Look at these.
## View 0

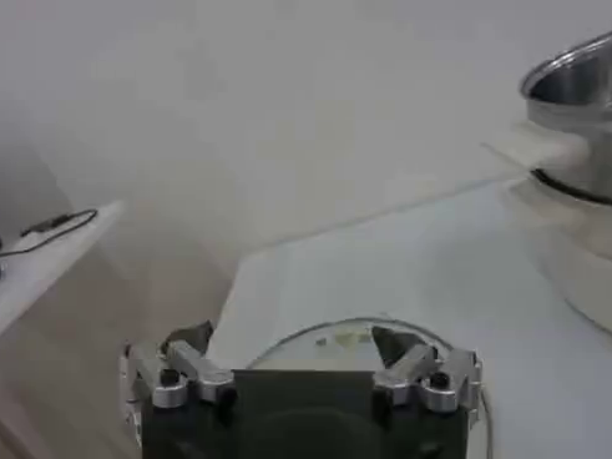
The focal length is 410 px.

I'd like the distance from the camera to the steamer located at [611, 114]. ~28.7 cm.
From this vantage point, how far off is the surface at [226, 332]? ~61.0 cm.
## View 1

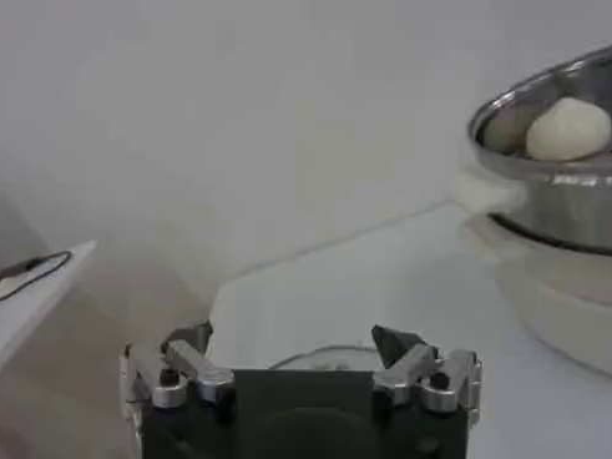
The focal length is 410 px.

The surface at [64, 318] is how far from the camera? ~88.8 cm.
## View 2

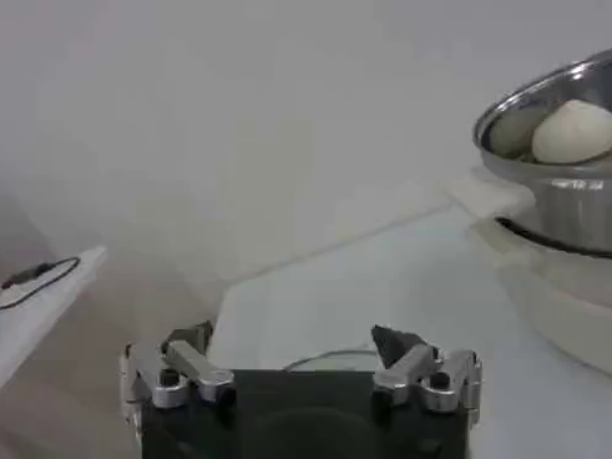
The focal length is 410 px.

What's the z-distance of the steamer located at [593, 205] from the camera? ~30.1 cm.
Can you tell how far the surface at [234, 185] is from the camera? ~76.0 cm.
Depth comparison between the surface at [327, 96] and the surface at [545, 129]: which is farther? The surface at [327, 96].
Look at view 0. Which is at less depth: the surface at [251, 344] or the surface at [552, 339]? The surface at [552, 339].
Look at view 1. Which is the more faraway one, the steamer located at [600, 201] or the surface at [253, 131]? The surface at [253, 131].
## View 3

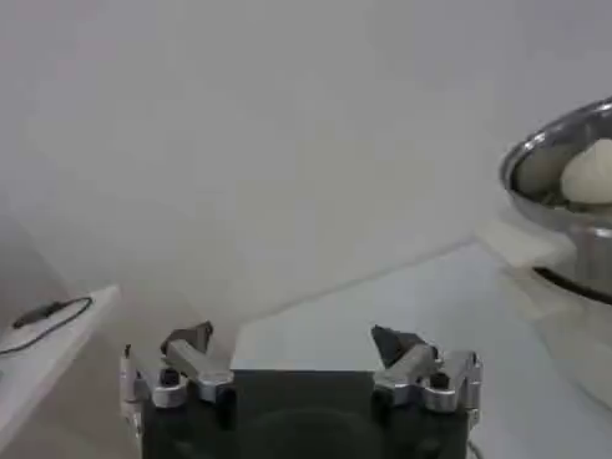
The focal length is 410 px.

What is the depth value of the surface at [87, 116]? ~68.6 cm.
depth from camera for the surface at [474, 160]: ~70.0 cm.
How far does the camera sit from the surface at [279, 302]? ~80.8 cm.
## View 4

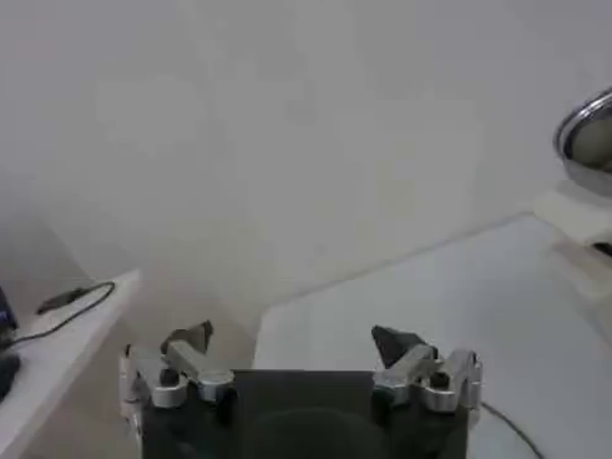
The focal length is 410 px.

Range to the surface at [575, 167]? ~34.1 cm.
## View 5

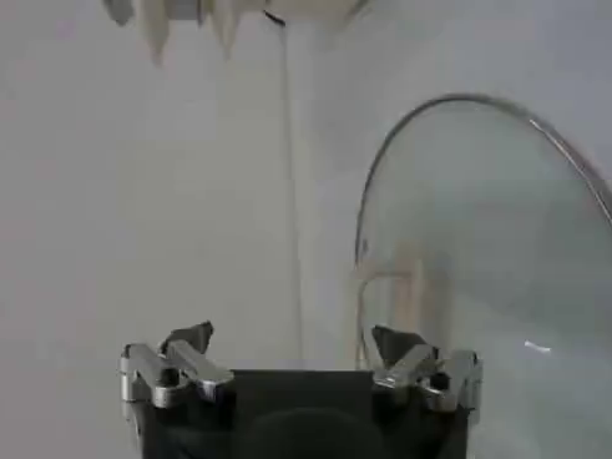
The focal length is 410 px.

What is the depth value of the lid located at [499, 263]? ~24.4 cm.
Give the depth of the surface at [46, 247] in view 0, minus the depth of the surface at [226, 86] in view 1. -10.7 cm.
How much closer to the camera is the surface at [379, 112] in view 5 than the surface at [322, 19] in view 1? 27.7 cm.
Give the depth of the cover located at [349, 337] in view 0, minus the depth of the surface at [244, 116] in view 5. -16.7 cm.
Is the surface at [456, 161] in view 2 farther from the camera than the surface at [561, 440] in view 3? Yep.
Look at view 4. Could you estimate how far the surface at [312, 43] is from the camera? ~62.5 cm.
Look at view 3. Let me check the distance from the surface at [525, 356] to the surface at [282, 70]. ~51.9 cm.
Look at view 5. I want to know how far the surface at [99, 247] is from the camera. ~63.5 cm.
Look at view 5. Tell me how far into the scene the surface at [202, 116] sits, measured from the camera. ~65.8 cm.
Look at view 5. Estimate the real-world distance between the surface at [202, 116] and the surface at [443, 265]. ~49.5 cm.
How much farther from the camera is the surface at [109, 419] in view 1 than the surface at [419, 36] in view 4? 40.2 cm.
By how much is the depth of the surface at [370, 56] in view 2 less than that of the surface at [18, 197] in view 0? 15.9 cm.
